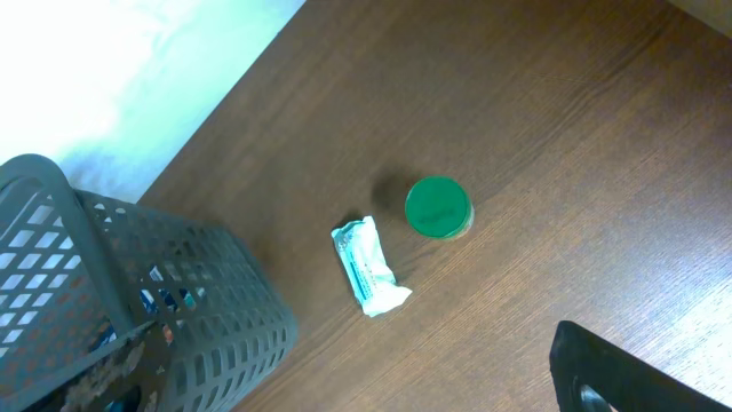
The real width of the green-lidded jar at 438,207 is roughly 0.070 metres.
